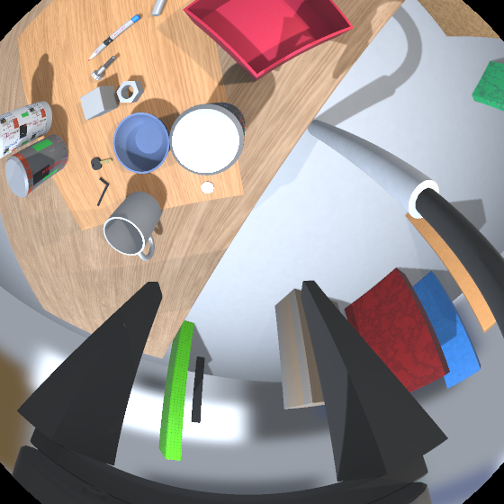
### What is the depth gap between the gripper fingertips and the coin at 207,187, along the approach direction only (cm)?
24.5 centimeters

### Find the gripper displacement, left-right and up-down in the camera view, that aligns it with the bin at 267,34. (in cm)
3.3 centimeters right, 23.0 centimeters up

### Q: in the gripper frame, how should the end effector translate to align with the coin at 207,187 (cm)?
5.6 centimeters left, 0.9 centimeters up

### Distance-wise, which is closer to the fingertips: the mug at 141,217 or the key at 98,163?
The mug

### What distance separates the cube at 99,102 from the camera (cm)?
16.3 centimeters

### If I'm looking through this camera, how far away is the surface at 101,130 (cm)?
22.0 centimeters

### Tell me whether the jaws would still fall short of the bowl at 141,142 once pushed 42 centimeters along their axis.
Nope

